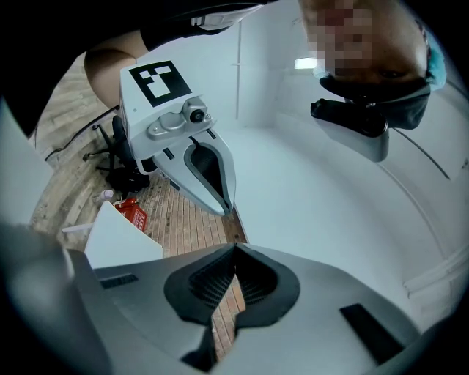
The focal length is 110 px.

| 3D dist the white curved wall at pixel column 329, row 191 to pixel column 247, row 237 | 1.012 meters. |
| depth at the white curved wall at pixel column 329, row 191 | 0.975 meters. |
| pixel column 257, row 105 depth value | 2.402 meters. |
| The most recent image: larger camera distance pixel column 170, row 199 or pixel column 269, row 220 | Pixel column 170, row 199. |
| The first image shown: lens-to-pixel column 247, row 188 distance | 1.030 meters. |
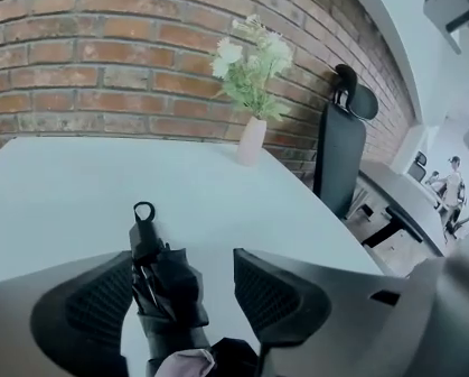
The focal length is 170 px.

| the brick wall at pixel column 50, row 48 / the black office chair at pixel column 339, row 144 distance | 0.850 meters. |
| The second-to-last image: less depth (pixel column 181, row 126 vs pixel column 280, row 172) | Pixel column 181, row 126. |
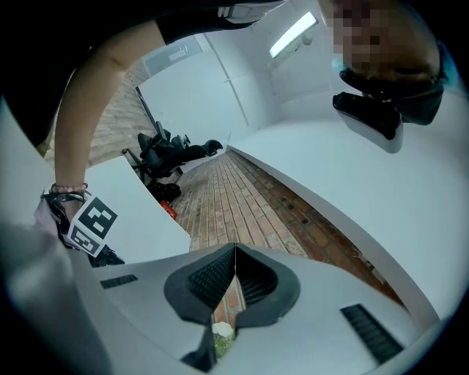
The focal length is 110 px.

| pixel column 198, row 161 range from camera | 2.738 meters. |
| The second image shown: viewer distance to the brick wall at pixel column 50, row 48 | 0.143 meters. |
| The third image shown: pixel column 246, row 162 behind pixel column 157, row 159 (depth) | 0.372 meters. |
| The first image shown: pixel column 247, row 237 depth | 0.691 meters. |
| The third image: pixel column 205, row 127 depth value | 2.563 meters. |
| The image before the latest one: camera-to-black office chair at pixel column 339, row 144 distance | 0.550 meters. |
